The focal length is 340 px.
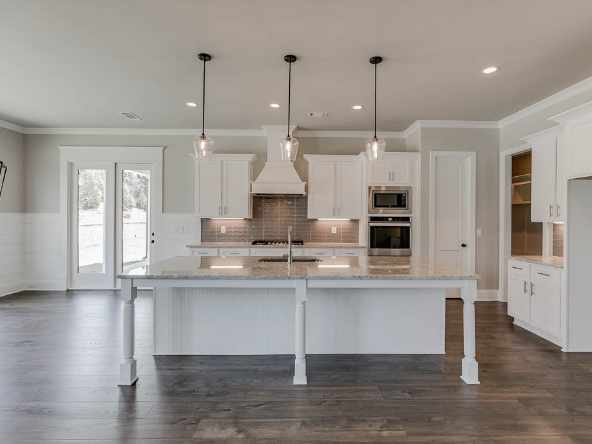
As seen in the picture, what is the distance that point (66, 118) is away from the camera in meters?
5.15

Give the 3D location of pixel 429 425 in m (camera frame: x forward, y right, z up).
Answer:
(2.00, 0.78, -1.19)

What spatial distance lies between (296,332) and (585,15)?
305 centimetres

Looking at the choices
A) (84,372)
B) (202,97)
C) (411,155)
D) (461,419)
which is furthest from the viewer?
(411,155)

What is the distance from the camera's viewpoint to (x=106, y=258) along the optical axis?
5.77 metres

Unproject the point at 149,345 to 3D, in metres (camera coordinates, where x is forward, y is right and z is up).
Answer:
(3.29, -1.39, -1.17)

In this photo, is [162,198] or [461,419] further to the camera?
[162,198]

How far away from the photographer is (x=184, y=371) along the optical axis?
2.73m

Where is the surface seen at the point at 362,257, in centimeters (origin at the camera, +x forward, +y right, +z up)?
(348, 68, -36)

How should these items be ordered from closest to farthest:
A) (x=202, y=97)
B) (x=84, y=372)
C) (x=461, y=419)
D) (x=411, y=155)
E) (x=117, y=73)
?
(x=461, y=419) → (x=84, y=372) → (x=117, y=73) → (x=202, y=97) → (x=411, y=155)

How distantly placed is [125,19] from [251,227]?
355 centimetres

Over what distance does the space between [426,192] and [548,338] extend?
7.82ft

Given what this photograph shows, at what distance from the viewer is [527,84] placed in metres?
3.60

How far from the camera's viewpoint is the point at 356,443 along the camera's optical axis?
184 centimetres

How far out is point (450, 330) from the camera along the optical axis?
12.1 ft

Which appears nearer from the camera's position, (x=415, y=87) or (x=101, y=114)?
(x=415, y=87)

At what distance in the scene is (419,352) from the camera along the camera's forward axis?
9.96 ft

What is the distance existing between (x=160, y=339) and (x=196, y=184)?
2.79 metres

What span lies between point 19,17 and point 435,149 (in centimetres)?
481

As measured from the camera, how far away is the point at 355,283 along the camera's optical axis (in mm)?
2492

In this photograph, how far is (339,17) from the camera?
2450 mm

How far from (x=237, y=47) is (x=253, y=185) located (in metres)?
2.43

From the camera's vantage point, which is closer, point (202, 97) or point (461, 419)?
point (461, 419)
